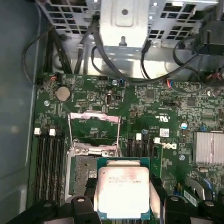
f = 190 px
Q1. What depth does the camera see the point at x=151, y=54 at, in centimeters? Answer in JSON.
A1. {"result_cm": 28}

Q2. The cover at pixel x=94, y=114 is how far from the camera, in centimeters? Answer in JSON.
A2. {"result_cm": 26}

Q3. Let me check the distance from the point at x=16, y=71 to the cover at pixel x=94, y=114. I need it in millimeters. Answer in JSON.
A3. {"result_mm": 110}

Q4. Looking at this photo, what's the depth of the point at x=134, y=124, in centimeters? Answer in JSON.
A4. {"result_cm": 26}

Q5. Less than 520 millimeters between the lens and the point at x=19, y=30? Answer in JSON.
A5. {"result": true}

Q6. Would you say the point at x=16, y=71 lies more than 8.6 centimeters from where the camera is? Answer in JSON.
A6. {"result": true}

